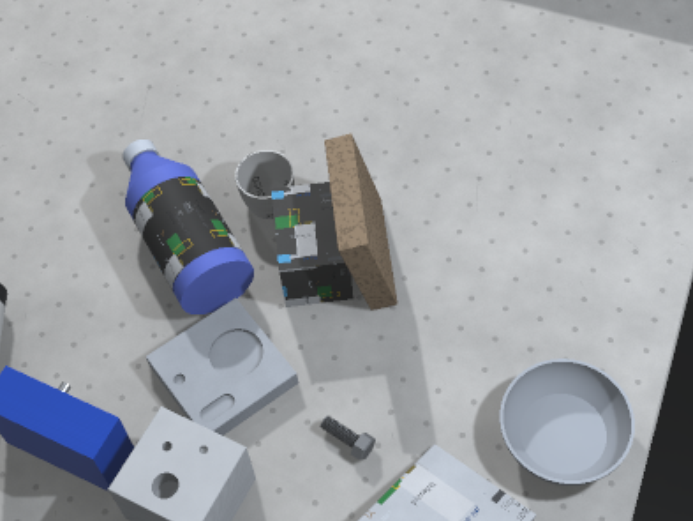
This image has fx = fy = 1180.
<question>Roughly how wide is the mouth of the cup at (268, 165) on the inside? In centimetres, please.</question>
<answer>4.8 centimetres</answer>
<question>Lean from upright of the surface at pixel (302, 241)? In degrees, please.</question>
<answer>90°</answer>
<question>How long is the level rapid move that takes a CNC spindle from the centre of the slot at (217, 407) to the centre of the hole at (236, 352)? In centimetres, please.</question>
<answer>4.9 centimetres</answer>
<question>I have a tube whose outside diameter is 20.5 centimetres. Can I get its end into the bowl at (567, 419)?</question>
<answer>Nope</answer>
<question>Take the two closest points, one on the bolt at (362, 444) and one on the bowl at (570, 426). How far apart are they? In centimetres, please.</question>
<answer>9.8 centimetres</answer>
